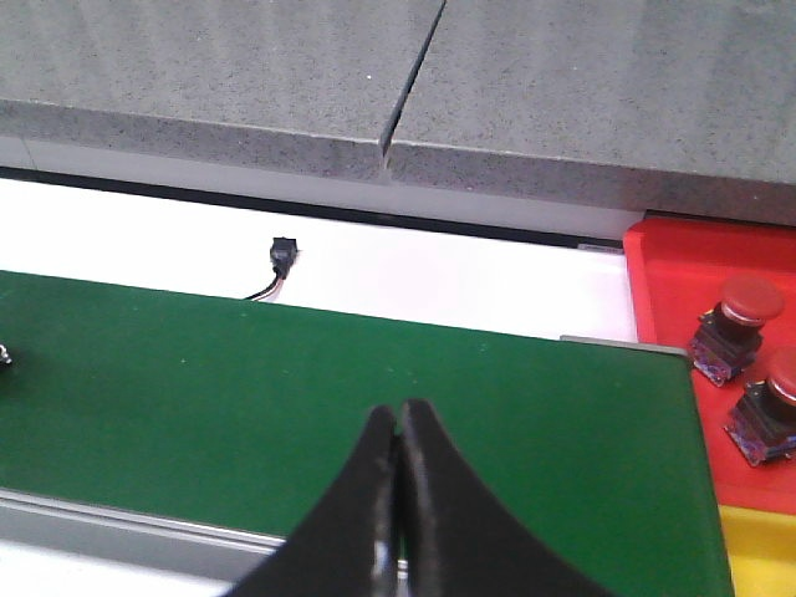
Which way must you shift to be aligned with the red button at (750, 297): left or right?
right
How far in front of the end effector tip, along its axis, is the red button at (750, 297)? Answer in centimetres. A rough figure will do.
27
